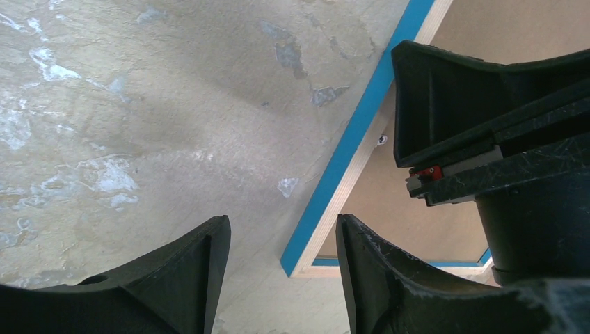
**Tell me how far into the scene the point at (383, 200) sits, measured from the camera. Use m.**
0.267

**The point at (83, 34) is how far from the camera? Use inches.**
5.2

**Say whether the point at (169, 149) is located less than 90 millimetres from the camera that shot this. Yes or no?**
No

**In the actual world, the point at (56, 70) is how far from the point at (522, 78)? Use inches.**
7.8

